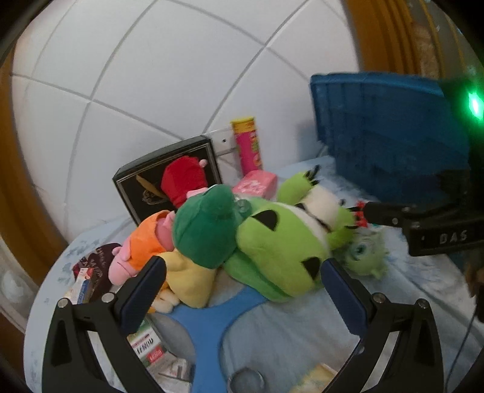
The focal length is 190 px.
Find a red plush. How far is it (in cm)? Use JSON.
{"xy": [181, 178], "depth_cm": 39.3}
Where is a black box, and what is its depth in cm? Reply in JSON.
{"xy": [142, 184], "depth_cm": 41.5}
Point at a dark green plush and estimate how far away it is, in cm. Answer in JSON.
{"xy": [205, 230], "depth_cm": 22.9}
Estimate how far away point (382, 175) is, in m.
0.302
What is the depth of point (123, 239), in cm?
46.3
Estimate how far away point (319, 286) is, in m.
0.250
